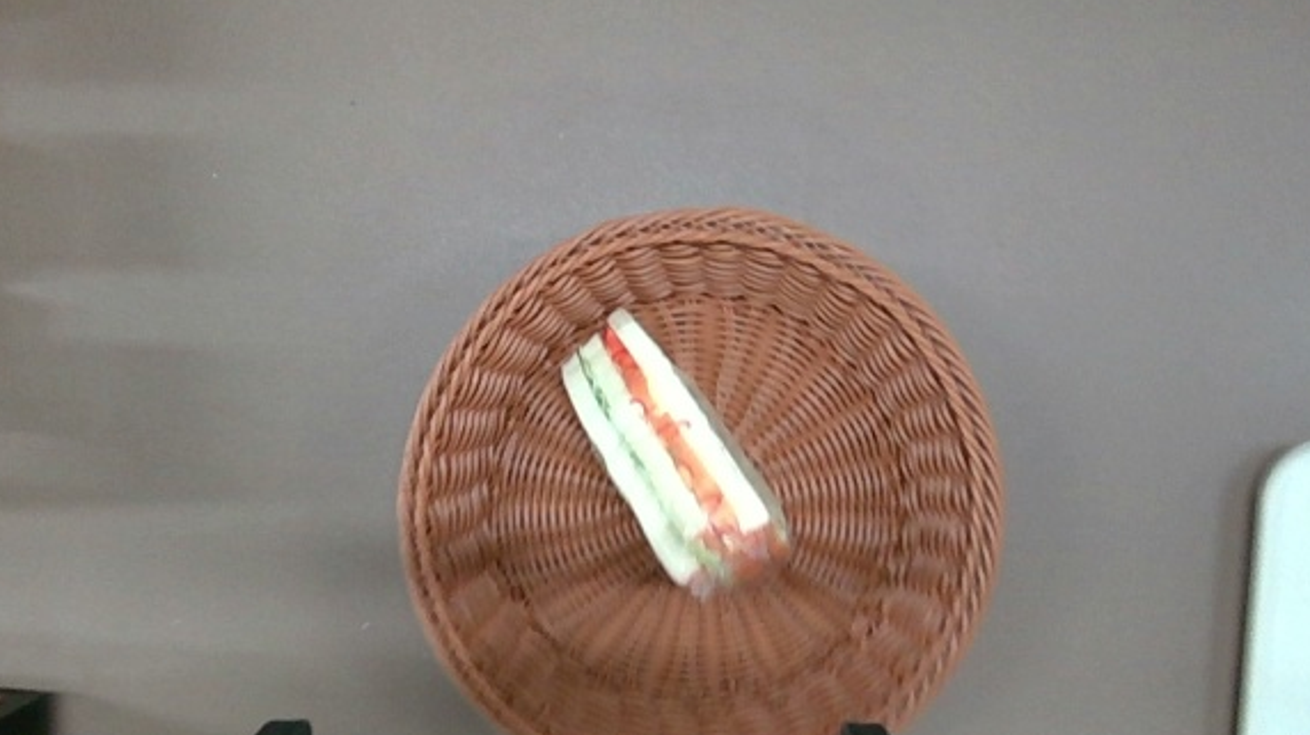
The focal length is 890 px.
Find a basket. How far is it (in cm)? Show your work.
Location: (486, 575)
Edge pixels: (450, 672), (949, 335)
Apparent size = √((949 - 450)² + (672 - 335)²) = 602 px
Real size ≈ 29.3 cm
Depth = focal length · real size / apparent size = 890 · 29.3 / 602 = 43.3 cm
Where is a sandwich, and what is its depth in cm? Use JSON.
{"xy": [676, 452], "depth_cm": 38.3}
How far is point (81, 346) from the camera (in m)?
0.477
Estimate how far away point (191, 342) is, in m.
0.478
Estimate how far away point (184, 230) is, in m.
0.473
